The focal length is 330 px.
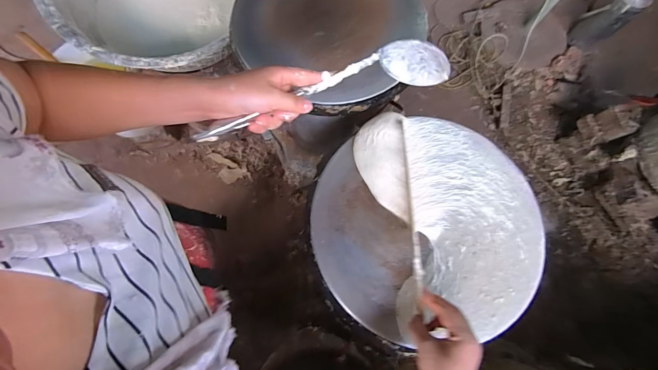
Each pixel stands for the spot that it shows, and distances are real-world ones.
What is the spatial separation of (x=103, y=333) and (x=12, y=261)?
7.4 cm

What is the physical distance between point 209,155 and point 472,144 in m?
1.137

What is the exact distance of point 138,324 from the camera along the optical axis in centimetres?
23.9

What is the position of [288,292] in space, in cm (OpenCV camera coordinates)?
(-15.9, 42.4, 127.8)

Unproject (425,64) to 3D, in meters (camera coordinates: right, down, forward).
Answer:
(0.132, -0.166, 0.447)

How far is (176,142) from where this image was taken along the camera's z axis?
1.404 metres

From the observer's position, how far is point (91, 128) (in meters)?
0.349

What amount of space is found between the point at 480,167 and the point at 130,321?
52.8cm

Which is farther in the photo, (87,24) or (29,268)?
(87,24)

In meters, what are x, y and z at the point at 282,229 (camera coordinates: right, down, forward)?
(-0.189, 0.183, 1.336)

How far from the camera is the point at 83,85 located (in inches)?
12.93

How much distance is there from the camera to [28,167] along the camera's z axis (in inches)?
7.40

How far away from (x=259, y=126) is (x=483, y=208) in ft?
1.240

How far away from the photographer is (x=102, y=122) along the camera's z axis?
0.350 metres

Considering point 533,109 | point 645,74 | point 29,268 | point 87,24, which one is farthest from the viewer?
point 645,74

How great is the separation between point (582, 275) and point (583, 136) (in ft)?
1.794

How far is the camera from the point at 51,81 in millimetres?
317

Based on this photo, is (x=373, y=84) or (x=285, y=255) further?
(x=285, y=255)

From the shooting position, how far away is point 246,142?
1406 millimetres

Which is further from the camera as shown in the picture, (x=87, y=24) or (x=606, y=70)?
(x=606, y=70)

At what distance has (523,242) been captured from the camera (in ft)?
1.707

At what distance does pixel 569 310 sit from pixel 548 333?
0.157 meters

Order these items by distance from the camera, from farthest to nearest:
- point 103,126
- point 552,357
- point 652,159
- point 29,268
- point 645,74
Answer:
point 645,74, point 552,357, point 652,159, point 103,126, point 29,268
